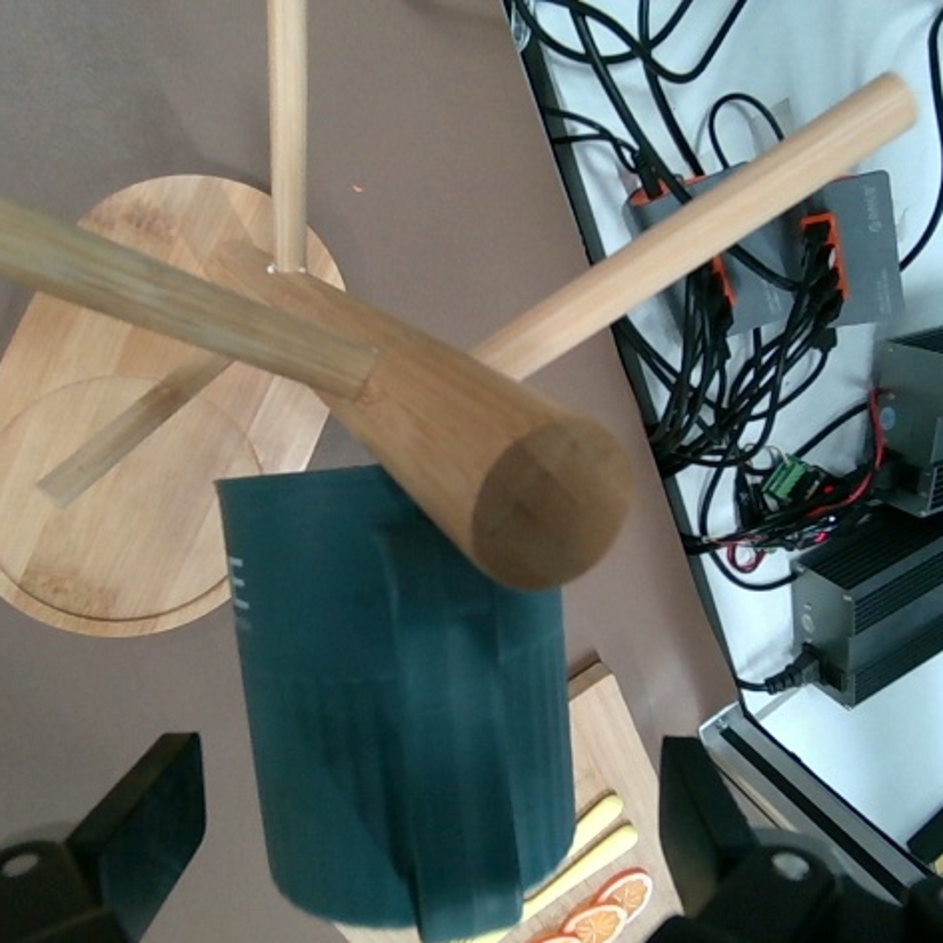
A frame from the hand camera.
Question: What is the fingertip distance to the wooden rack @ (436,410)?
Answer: ~91 mm

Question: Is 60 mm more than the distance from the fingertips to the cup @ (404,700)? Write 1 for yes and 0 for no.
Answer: 1

